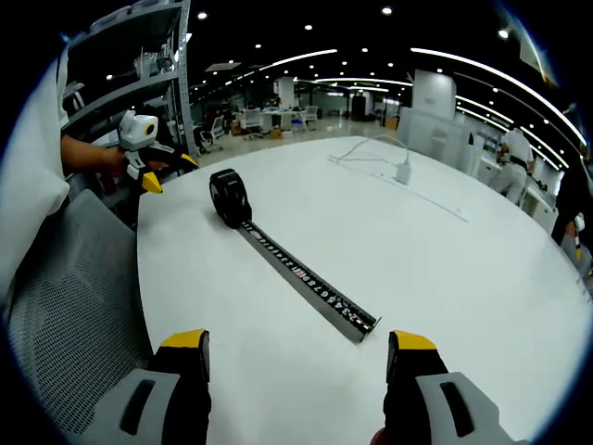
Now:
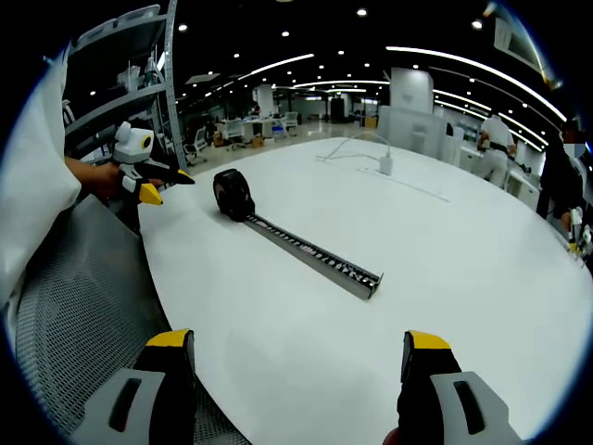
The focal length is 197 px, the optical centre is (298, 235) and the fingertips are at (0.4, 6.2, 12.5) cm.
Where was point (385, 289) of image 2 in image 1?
[381, 331]
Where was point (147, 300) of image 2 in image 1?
[133, 303]
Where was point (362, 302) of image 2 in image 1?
[352, 345]
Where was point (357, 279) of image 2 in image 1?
[350, 319]
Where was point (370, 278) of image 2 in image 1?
[365, 319]
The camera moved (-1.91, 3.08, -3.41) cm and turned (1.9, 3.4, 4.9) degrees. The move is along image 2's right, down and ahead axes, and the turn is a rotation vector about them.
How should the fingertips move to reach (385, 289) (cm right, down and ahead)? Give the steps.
Match in image 1: (381, 331)
Lens distortion: too large to triangulate
Estimated depth: about 20.1 cm
Right of the camera: about 9.8 cm
Down from the camera: about 6.1 cm
From the fingertips = (right, down, depth) - fingertips = (9.8, 6.1, 20.1) - (0.4, 6.2, 12.5) = (9.4, -0.1, 7.6) cm
Would closing now pinch that exact spot? no
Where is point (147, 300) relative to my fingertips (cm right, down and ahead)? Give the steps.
Match in image 1: (133, 303)
Lens distortion: too large to triangulate
Estimated depth: about 21.3 cm
Right of the camera: about -22.1 cm
Down from the camera: about 9.6 cm
From the fingertips = (right, down, depth) - fingertips = (-22.1, 9.6, 21.3) - (0.4, 6.2, 12.5) = (-22.5, 3.4, 8.8) cm
Would closing now pinch that exact spot? no
